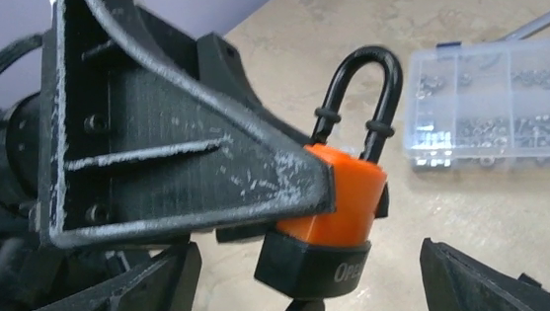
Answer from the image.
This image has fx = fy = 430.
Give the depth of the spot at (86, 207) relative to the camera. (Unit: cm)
The depth is 13.6 centimeters.
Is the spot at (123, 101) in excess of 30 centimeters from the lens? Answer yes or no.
no
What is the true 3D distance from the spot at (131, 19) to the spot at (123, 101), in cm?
I'd say 2.8 centimeters.
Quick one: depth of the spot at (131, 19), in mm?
150 millimeters from the camera.
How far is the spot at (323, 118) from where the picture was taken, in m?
That's 0.164 meters.
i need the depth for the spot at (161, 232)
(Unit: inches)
The spot at (161, 232) sits about 4.9 inches away.
